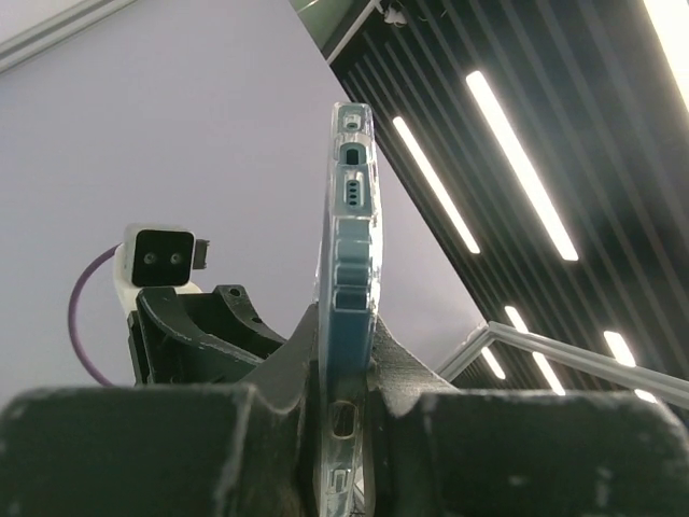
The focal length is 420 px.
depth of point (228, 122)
84.0 centimetres
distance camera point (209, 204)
83.8 centimetres
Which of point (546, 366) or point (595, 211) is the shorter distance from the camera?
point (595, 211)
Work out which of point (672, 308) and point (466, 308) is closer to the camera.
point (466, 308)
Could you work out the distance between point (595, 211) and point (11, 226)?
225.1 centimetres
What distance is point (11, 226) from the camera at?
72.6 centimetres
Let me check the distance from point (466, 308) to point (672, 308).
159.7 centimetres
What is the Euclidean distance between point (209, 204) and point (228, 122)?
16.9 centimetres
